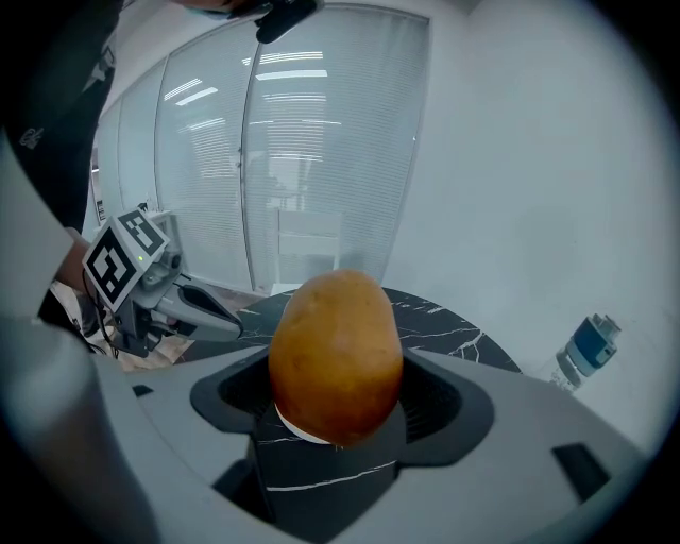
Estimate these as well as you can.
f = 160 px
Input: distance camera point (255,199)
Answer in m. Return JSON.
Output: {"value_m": 0.989}
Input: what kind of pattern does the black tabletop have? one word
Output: marbled
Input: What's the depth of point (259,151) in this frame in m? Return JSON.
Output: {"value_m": 0.838}
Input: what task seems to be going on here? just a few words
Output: picking up or placing a potato-like item
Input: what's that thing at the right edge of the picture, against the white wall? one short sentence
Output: it looks like a clear bottle with a blue label.
